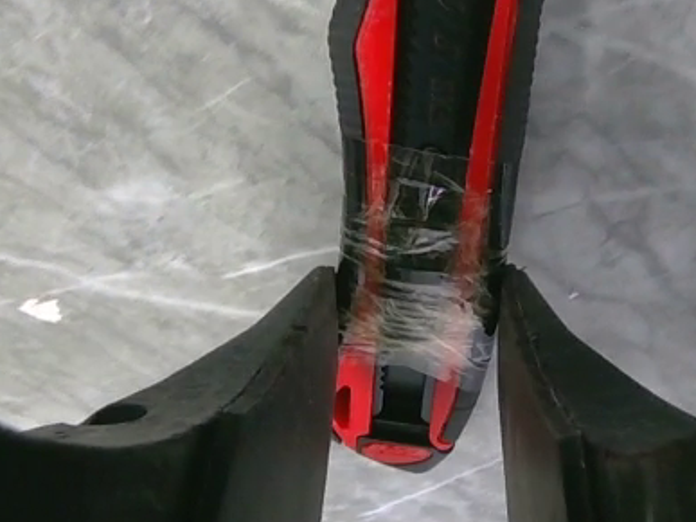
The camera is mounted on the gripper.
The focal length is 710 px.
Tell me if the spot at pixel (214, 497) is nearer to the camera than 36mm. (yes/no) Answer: no
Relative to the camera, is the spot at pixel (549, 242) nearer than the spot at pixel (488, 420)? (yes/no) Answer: yes
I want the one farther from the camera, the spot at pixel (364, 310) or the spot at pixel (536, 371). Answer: I think the spot at pixel (364, 310).
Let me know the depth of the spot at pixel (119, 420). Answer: Looks like 78mm.
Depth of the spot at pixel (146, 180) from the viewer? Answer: Its depth is about 153mm.
